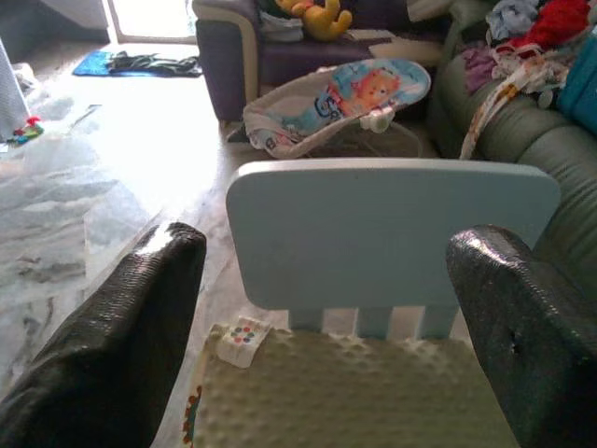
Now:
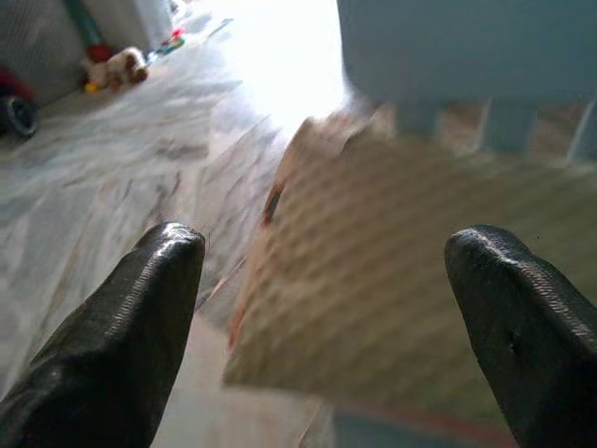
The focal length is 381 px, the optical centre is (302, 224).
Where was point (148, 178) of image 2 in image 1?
[11, 309]
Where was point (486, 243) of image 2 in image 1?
on the gripper
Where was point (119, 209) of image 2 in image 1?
out of view
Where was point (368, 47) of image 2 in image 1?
[267, 275]
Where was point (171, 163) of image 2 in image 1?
[39, 287]
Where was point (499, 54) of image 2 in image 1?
[365, 277]
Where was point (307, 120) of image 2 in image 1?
[216, 326]
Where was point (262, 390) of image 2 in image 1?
out of view
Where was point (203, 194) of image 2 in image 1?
hidden
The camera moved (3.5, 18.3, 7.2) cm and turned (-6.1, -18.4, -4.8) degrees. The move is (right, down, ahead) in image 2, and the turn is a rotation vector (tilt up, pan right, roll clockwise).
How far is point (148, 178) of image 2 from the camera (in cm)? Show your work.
Same point in image 1: (11, 309)
Lens distortion: small
Without the rotation = (11, 309) rotated by (6.1, 18.4, 4.8) degrees = (170, 241)
Parallax in y = 241 - 178 = 63 px
Pixels from centre = 241 - 224 = 17 px
Depth = (focal length * move down - pixels from centre * move ahead) / parallax = (381 * 18.3 - 17 * 7.2) / 63 = (6972.3 - 122.4) / 63 = 6849.9 / 63 = 108.7 cm
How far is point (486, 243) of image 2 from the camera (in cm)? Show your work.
Same point in image 1: it moves with the camera, so can't triangulate
Estimated depth: about 8.6 cm
